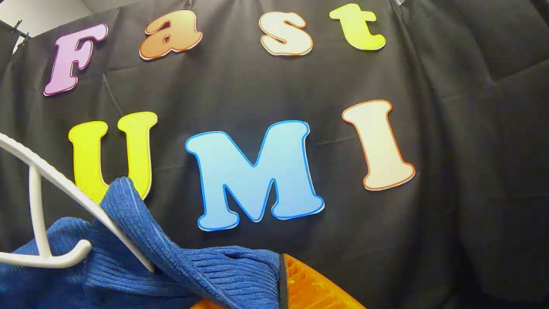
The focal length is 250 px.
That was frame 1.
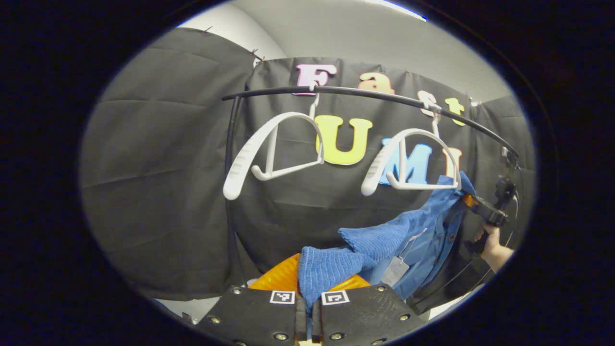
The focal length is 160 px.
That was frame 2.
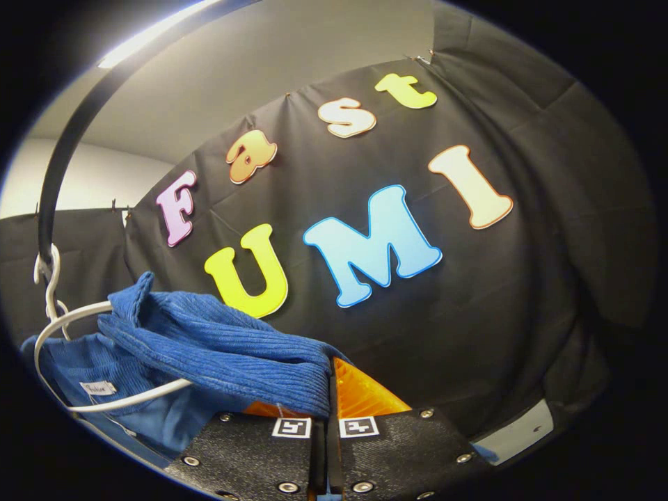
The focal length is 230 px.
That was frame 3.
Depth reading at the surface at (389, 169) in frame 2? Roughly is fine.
Roughly 83 centimetres from the viewpoint.
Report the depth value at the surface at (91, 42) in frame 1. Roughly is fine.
Looks like 67 centimetres.
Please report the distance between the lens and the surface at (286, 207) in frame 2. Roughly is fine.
Maybe 84 centimetres.
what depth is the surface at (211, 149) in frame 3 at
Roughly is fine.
The surface at (211, 149) in frame 3 sits about 80 centimetres away.
